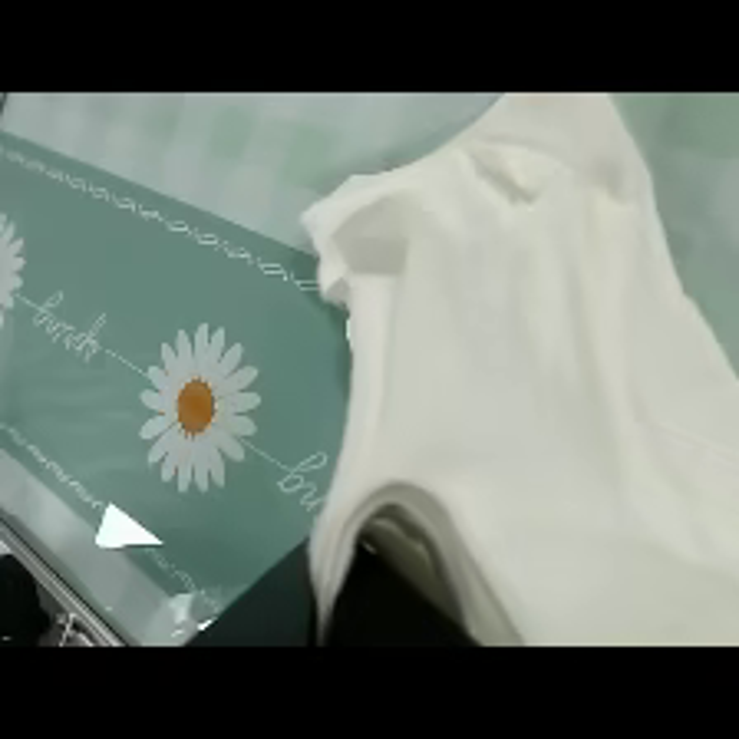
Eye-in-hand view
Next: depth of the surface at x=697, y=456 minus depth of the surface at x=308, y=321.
-15.2 cm.

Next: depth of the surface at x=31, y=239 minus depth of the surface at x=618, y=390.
33.4 cm.

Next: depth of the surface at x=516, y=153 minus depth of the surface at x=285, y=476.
-9.1 cm.

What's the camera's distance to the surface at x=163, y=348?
59.5 cm.

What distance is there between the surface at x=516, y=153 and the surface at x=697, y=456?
19.1 cm.

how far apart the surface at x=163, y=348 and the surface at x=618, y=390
35.3 cm.

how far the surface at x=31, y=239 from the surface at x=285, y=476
37.3 cm.

